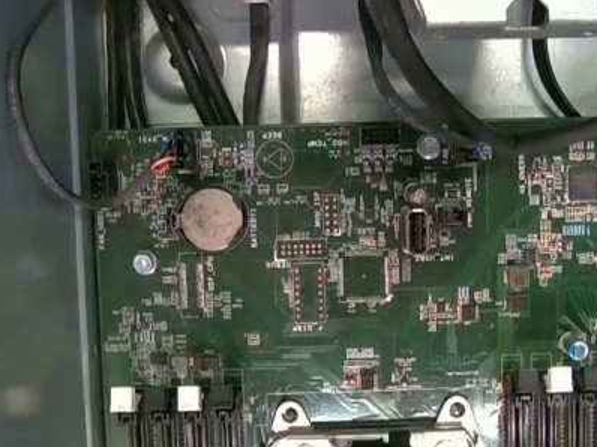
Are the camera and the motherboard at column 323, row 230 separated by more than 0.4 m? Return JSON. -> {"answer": false}
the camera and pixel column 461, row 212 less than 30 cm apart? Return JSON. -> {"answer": true}
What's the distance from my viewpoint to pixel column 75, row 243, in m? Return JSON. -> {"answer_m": 0.195}
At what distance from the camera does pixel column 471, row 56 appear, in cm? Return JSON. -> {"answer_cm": 20.3}
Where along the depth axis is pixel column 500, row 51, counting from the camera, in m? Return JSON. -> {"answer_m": 0.202}
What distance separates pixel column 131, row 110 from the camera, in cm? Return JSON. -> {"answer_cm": 21.2}
